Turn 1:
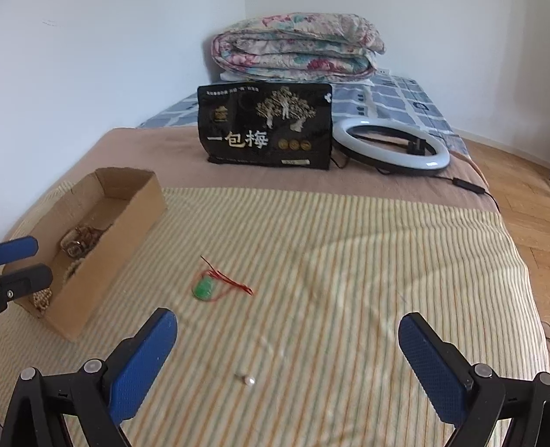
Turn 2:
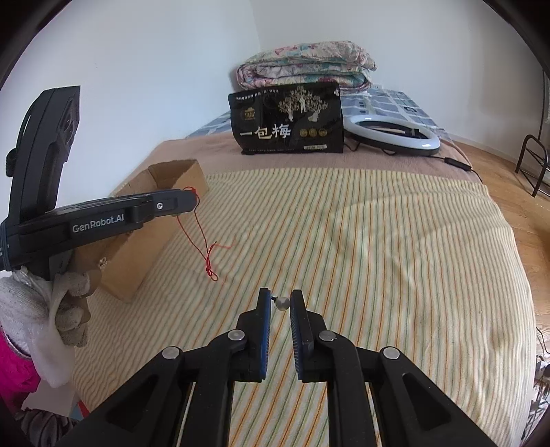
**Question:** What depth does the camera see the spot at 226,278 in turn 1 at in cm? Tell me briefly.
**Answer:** Around 29.0 cm.

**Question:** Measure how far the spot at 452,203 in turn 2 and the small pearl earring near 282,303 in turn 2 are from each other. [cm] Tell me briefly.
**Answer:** Looks like 30.4 cm.

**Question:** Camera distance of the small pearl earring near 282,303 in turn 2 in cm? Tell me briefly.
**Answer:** About 12.2 cm from the camera.

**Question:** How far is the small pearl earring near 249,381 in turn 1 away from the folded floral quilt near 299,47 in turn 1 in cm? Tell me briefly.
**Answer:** 116.6 cm or so.

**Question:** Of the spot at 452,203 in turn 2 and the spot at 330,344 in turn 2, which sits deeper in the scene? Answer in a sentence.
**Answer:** It's the spot at 452,203 in turn 2.

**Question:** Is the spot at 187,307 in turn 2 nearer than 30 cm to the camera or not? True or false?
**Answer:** True.

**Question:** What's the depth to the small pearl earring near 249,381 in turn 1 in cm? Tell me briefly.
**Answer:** Roughly 20.3 cm from the viewpoint.

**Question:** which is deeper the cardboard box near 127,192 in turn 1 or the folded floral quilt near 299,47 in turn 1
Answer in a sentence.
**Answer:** The farther one is the folded floral quilt.

